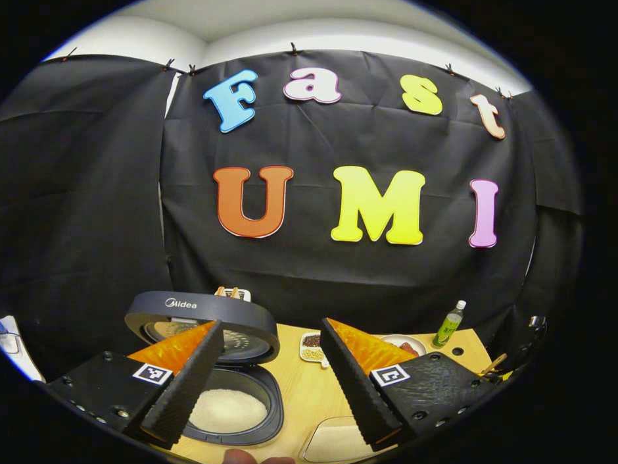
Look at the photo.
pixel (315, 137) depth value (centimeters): 68.7
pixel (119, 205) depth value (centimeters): 53.1
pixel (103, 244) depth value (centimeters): 47.4
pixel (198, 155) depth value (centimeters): 73.1
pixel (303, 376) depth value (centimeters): 41.7
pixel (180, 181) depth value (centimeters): 72.6
